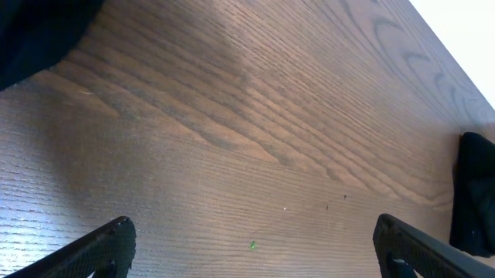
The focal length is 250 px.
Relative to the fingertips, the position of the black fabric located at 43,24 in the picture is higher.
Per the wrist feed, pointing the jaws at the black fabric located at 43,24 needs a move up.
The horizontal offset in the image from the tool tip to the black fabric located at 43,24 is 5 in left.
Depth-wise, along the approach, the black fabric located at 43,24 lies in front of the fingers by 3 in.
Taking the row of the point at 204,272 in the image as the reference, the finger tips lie above it.
